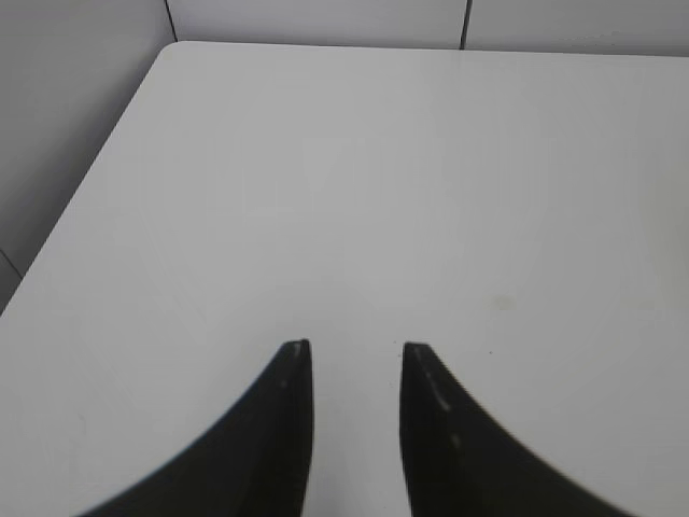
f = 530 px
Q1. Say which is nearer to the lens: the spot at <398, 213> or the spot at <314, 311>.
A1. It's the spot at <314, 311>.

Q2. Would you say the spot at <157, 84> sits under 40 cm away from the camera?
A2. No

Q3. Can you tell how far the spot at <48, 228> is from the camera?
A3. 52.9 cm or so.

